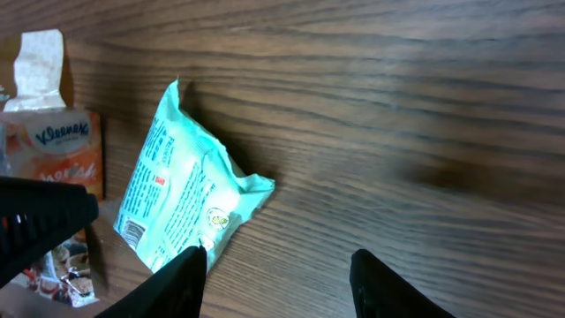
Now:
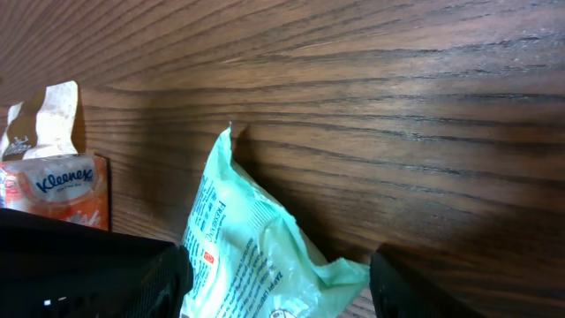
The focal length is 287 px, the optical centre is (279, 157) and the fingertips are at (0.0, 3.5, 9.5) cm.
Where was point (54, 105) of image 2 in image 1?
[34, 54]
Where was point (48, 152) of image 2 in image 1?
[34, 104]
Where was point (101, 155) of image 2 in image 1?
[93, 109]
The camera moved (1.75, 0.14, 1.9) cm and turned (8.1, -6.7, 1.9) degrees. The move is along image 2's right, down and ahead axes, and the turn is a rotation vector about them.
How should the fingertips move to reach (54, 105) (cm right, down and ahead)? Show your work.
Match in image 1: (34, 54)
Lens distortion: small
Without the rotation = (34, 54) rotated by (-8.1, 6.7, -1.9) degrees = (92, 111)
Disparity in x = 92 - 54 = 38 px
Pixels from centre = 92 - 279 = -187 px
Depth = (focal length * move right - pixels from centre * move ahead) / disparity = (287 * 1.75 - (-187) * 1.9) / 38 = (502.25 - (-355.3)) / 38 = 857.55 / 38 = 22.6 cm
Right of the camera ~ -18.0 cm
Down from the camera ~ -4.2 cm
From the fingertips = (right, down, depth) - fingertips = (-18.0, -4.2, 22.6) - (0.0, 3.5, 9.5) = (-18.0, -7.7, 13.1) cm
Would the fingertips close on that exact spot? no
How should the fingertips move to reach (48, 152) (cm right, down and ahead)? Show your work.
Match in image 1: (34, 104)
Lens distortion: small
Without the rotation = (34, 104) rotated by (-8.1, 6.7, -1.9) degrees = (89, 155)
Disparity in x = 89 - 48 = 41 px
Pixels from centre = 89 - 279 = -190 px
Depth = (focal length * move right - pixels from centre * move ahead) / disparity = (287 * 1.75 - (-190) * 1.9) / 41 = (502.25 - (-361)) / 41 = 863.25 / 41 = 21.1 cm
Right of the camera ~ -17.2 cm
Down from the camera ~ -0.4 cm
From the fingertips = (right, down, depth) - fingertips = (-17.2, -0.4, 21.1) - (0.0, 3.5, 9.5) = (-17.2, -3.9, 11.6) cm
Would the fingertips close on that exact spot? no
